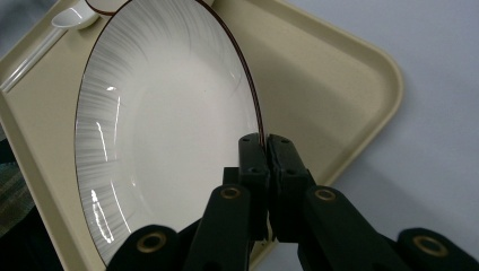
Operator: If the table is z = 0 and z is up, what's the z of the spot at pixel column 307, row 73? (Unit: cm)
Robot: approximately 0.0 centimetres
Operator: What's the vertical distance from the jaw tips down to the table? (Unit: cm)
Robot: approximately 6.1 centimetres
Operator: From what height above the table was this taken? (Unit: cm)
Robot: approximately 16.8 centimetres
